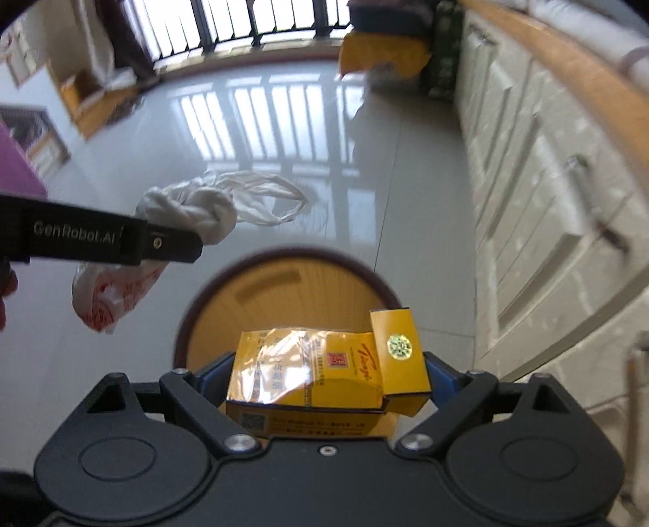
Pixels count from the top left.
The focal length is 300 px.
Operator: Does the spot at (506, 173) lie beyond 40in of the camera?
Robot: nope
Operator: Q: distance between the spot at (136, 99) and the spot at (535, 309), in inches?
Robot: 91.9
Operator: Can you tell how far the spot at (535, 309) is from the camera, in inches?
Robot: 9.9
